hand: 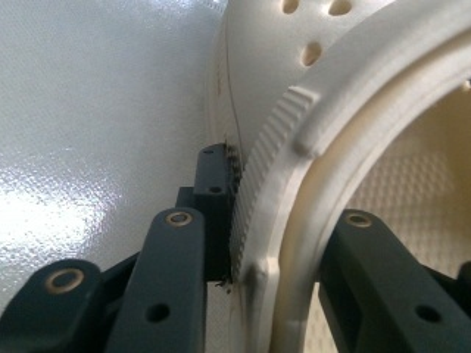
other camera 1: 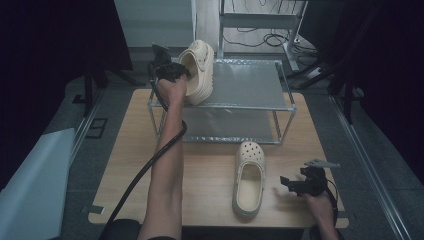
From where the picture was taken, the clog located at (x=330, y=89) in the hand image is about 2.4 in away.
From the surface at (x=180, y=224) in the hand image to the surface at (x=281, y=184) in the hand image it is 1.0 in.
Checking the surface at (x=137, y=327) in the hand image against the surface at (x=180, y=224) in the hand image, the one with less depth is the surface at (x=137, y=327) in the hand image.
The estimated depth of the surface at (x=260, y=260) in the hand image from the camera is 2.8 in.
